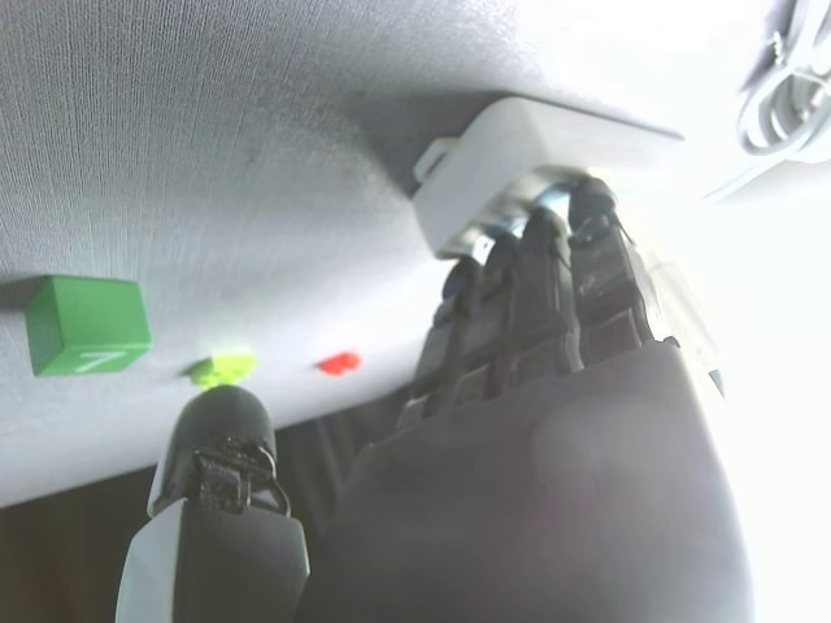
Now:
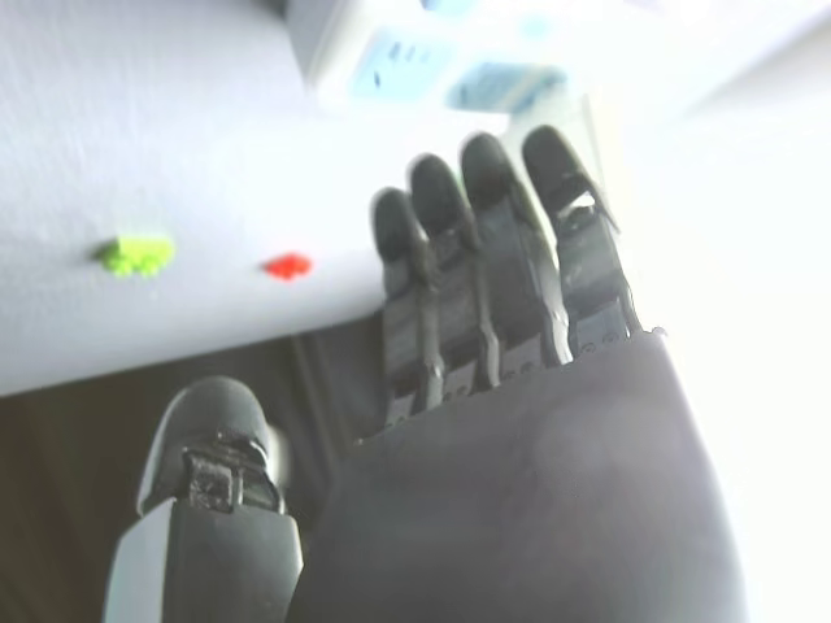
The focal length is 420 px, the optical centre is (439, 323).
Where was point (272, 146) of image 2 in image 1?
[365, 276]
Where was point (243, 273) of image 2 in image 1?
[300, 372]
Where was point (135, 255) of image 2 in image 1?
[225, 371]
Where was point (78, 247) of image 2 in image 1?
[175, 367]
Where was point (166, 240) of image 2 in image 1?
[250, 354]
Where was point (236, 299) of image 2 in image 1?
[284, 394]
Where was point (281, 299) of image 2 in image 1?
[321, 390]
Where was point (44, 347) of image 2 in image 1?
[104, 451]
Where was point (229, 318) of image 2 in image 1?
[271, 411]
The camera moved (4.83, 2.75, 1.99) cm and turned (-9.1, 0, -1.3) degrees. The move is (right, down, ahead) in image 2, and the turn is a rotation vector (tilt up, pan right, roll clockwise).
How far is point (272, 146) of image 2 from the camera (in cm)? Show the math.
Match in image 1: (365, 276)
Lens distortion: small
Without the rotation = (365, 276) rotated by (9.1, 0, 1.3) degrees = (365, 205)
Parallax in x = 365 - 272 = 93 px
Pixels from centre = 365 - 439 = -74 px
Depth = (focal length · move right - pixels from centre · move ahead) / parallax = (420 · 4.83 - (-74) · 1.99) / 93 = (2028.6 - (-147.26)) / 93 = 2175.86 / 93 = 23.4 cm
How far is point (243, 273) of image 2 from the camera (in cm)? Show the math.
Match in image 1: (300, 372)
Lens distortion: small
Without the rotation = (300, 372) rotated by (9.1, 0, 1.3) degrees = (300, 302)
Parallax in x = 300 - 243 = 57 px
Pixels from centre = 300 - 439 = -139 px
Depth = (focal length · move right - pixels from centre · move ahead) / parallax = (420 · 4.83 - (-139) · 1.99) / 57 = (2028.6 - (-276.61)) / 57 = 2305.21 / 57 = 40.4 cm
